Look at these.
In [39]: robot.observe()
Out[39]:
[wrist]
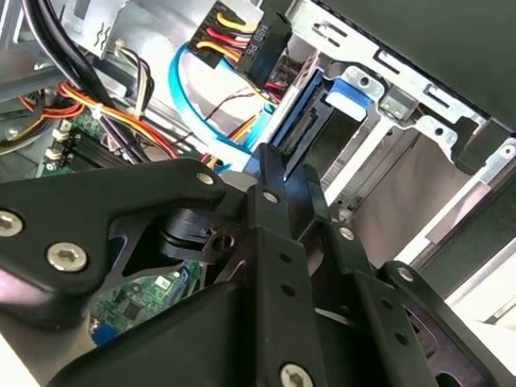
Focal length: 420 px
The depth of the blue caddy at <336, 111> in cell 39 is 17.6 centimeters.
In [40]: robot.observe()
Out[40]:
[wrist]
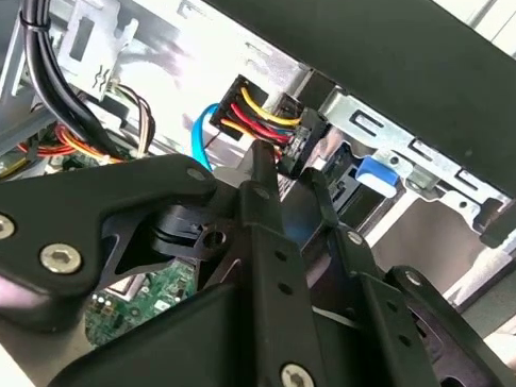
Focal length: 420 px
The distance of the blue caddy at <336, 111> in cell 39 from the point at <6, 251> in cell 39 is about 13.9 centimeters.
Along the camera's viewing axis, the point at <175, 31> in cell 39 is 32.3 centimeters out.
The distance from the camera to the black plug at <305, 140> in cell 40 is 15.4 centimeters.
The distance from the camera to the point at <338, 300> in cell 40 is 10.9 centimeters.
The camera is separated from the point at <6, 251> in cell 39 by 6.5 centimeters.
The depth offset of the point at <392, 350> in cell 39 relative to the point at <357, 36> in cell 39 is -6.9 centimeters.
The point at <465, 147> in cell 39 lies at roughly 16.0 centimeters from the camera.
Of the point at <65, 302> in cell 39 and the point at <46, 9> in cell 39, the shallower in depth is the point at <65, 302> in cell 39.
